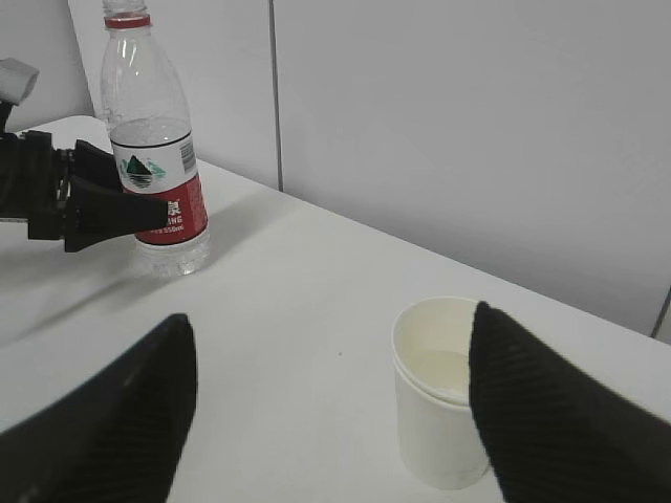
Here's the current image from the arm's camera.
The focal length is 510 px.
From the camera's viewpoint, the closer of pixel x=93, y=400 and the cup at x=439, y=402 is pixel x=93, y=400.
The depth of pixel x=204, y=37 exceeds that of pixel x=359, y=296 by 15.3 centimetres.
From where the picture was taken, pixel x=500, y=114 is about 42.6 centimetres away.
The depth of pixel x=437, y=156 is 47.8 centimetres.
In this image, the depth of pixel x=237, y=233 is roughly 53.3 centimetres.
